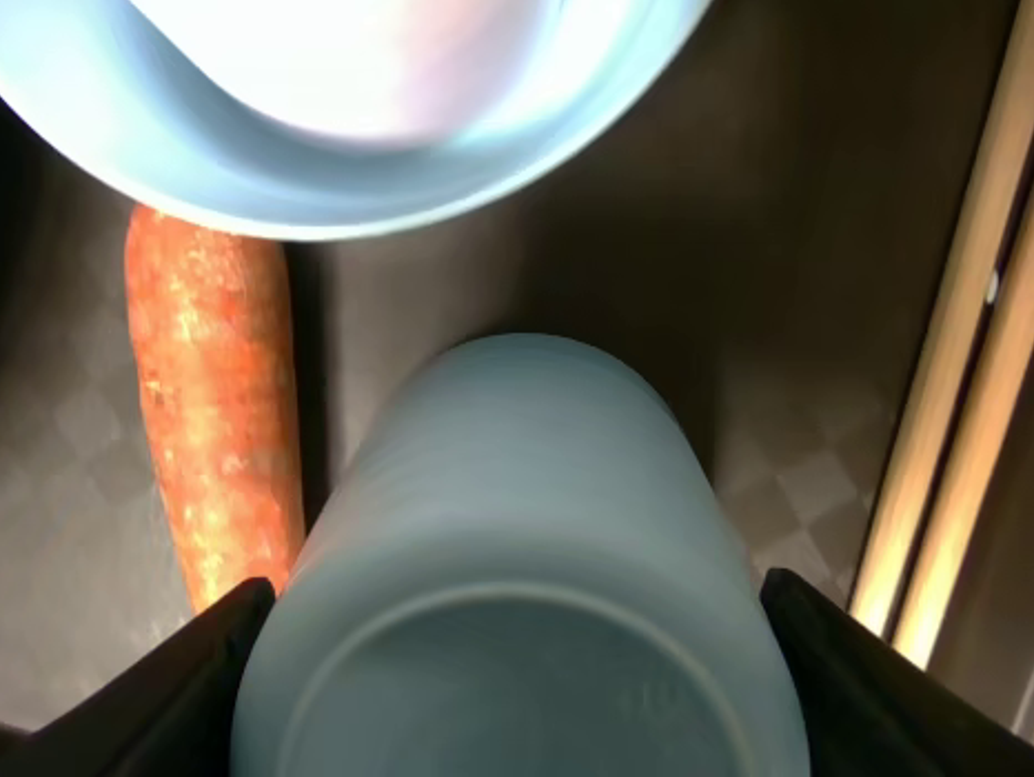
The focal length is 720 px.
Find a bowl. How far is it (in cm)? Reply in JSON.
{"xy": [85, 67], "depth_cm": 10.8}
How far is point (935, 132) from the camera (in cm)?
13.7
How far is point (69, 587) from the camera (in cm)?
15.7
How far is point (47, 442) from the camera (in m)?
0.154
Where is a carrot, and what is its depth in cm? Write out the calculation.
Position in the image: (207, 287)
Opposite edges: (143, 411), (294, 399)
Apparent size = sqrt((294 - 143)**2 + (411 - 399)**2) = 151 px
Physical size ~ 2.6 cm
Depth = focal length * physical size / apparent size = 720 * 2.6 / 151 = 12.4 cm
